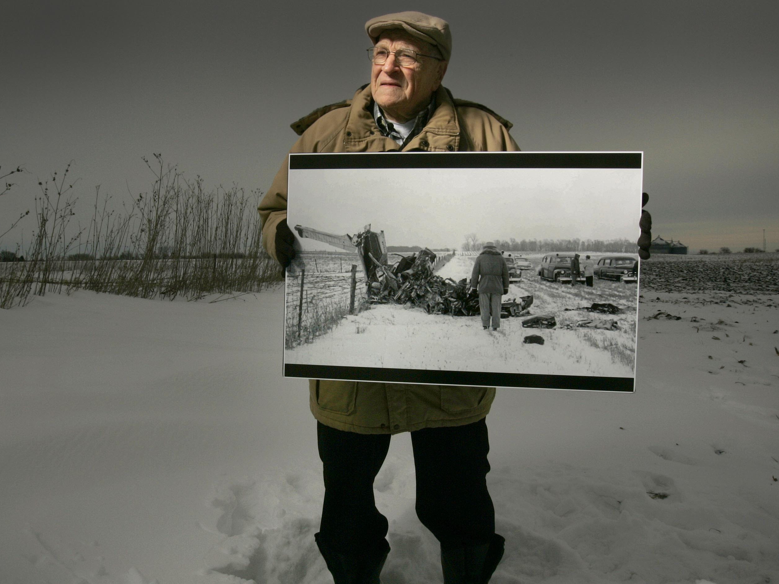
How big is the large black and white photograph along its longest side?
[A] 74 centimetres
[B] 47 centimetres
[C] 30 centimetres
[A] 74 centimetres
Estimate the dark boot located at <472, 562>'s real width, not how big it looks in the image.
[A] 6 centimetres
[B] 10 centimetres
[B] 10 centimetres
Calculate the distance from the dark boot located at <472, 562> to the black glove located at <644, 231>.
[A] 41 centimetres
[B] 86 centimetres
[B] 86 centimetres
which one is more distant the dark boot located at <472, 562> or the black glove located at <644, 231>
[A] the dark boot
[B] the black glove
[A] the dark boot
